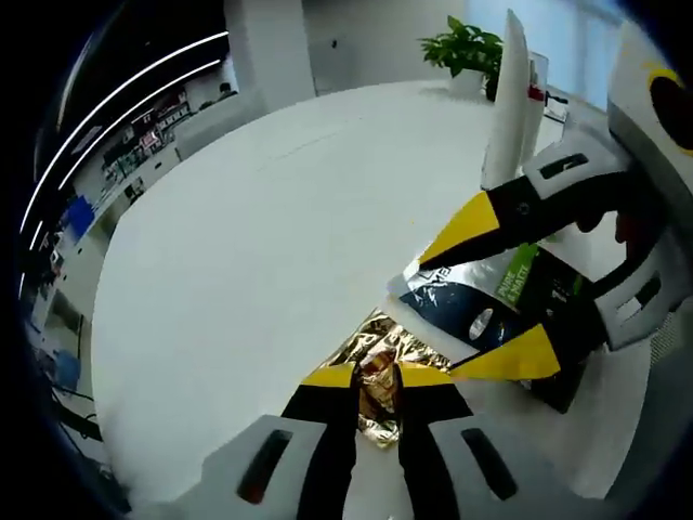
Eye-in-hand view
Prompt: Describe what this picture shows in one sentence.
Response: Two grippers with yellow-tipped black fingers reach over a white table, one of them at a shiny gold packet and the other near a dark printed package, with a potted plant further back.

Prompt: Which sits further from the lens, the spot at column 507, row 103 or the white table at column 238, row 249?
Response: That's the white table.

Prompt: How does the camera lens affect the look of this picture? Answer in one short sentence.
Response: The wide-angle lens bends straight lines and leaves dark, rounded corners.

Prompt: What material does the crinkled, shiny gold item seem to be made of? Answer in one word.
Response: Foil

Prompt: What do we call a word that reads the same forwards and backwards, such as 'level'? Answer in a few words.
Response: A palindrome

